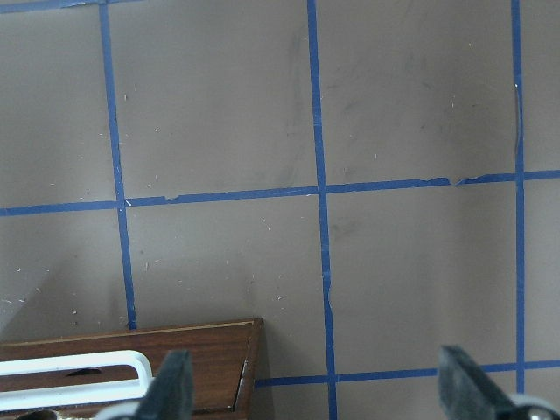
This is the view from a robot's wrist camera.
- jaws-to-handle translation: 14.9 centimeters to the left, 12.6 centimeters down, 19.7 centimeters forward
